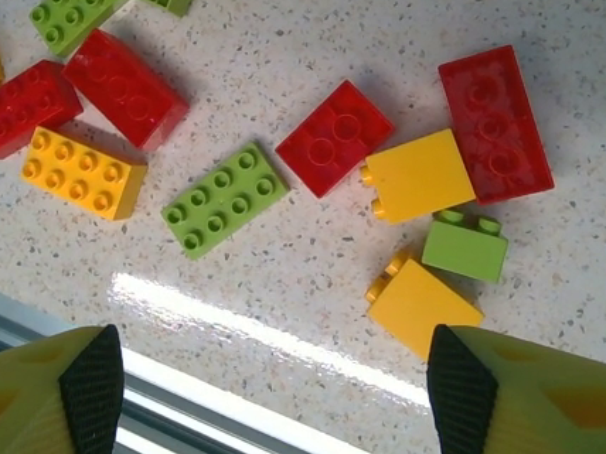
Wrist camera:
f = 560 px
[request] Moving leftward in the image from the yellow brick at pixel (421, 178), is the gripper heading away from or toward the long green brick at pixel (244, 185)?
[reply] toward
[request] If the red lego at pixel (496, 132) and the long green brick at pixel (244, 185) were accidentally swapped, on which side of the long green brick at pixel (244, 185) would the red lego at pixel (496, 132) then be, left or right?
[reply] left
